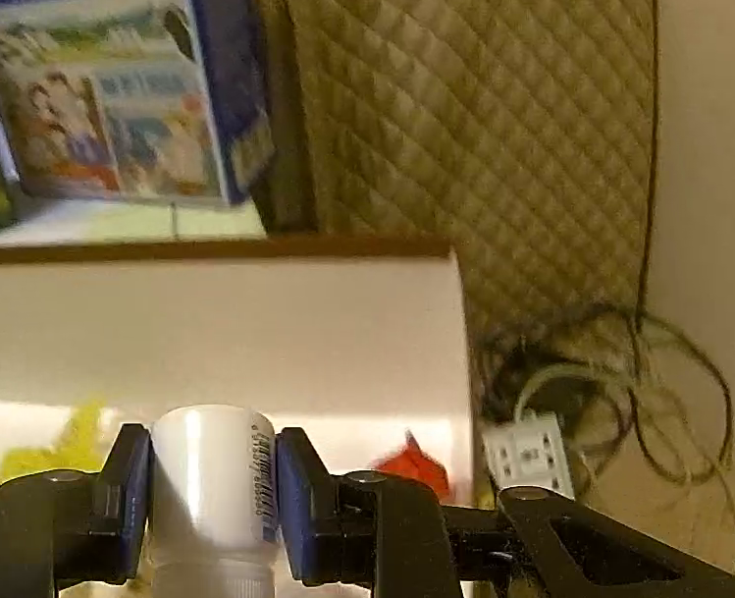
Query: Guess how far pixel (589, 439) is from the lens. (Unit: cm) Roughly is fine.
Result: 79 cm.
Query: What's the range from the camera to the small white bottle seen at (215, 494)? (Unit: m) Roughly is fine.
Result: 0.12 m.
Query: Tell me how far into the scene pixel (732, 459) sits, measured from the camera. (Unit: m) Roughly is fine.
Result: 0.76 m.
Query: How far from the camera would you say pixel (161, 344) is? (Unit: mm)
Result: 378 mm.
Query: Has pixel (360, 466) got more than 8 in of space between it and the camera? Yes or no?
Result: Yes.
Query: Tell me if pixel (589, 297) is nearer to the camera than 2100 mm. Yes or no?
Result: Yes.
